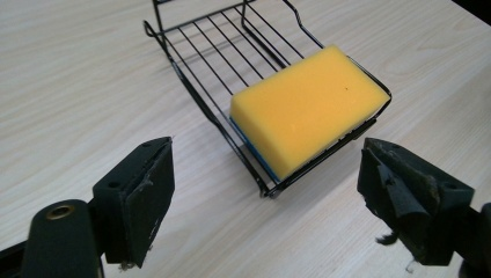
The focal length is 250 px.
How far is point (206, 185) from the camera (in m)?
0.22
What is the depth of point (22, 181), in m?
0.21
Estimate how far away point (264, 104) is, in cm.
18.7
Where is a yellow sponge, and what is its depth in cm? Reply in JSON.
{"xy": [297, 111], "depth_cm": 18.8}
